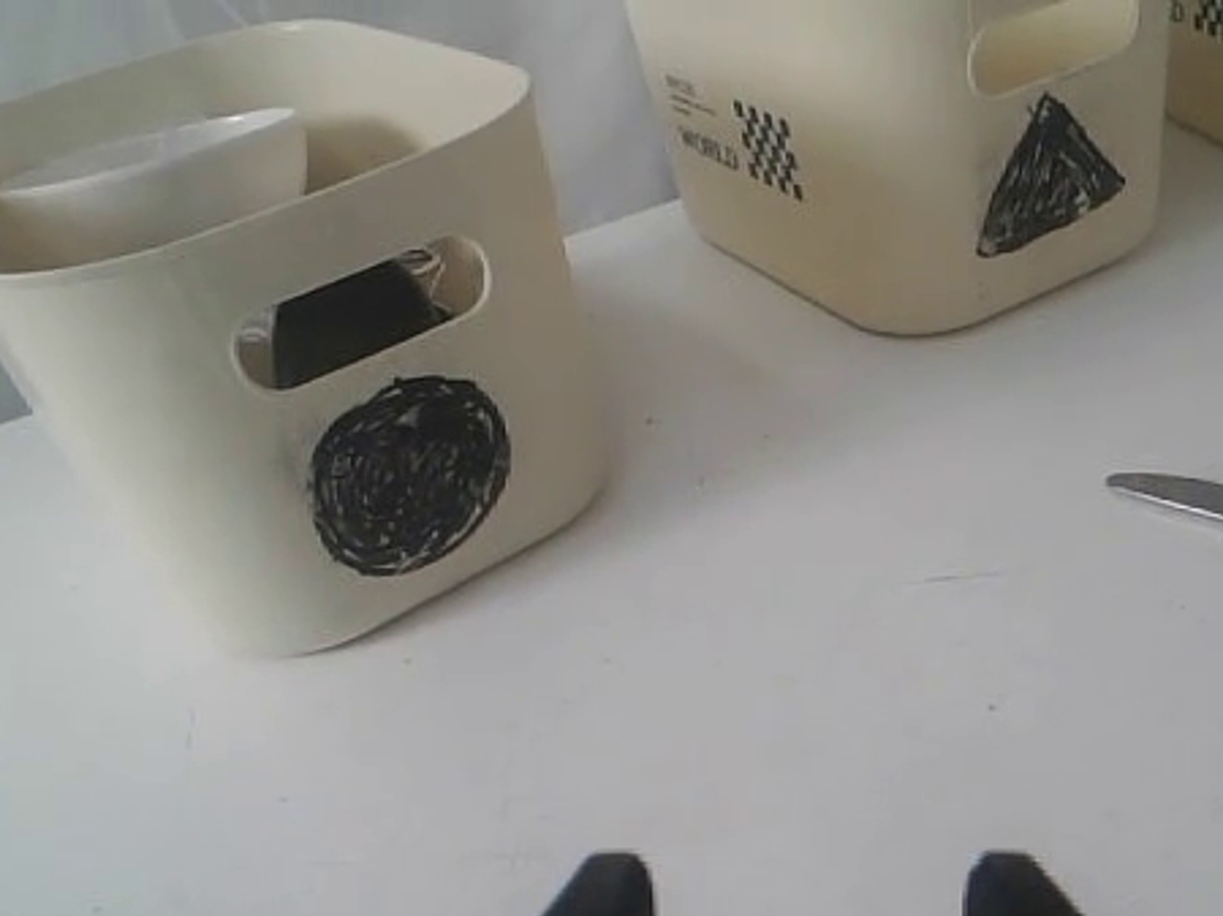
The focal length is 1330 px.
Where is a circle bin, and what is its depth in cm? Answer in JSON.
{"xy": [281, 449], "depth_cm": 38.6}
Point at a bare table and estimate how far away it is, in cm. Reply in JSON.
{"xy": [822, 656], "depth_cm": 39.7}
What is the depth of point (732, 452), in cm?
50.4
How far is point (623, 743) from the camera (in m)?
0.381
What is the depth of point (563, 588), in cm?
44.9
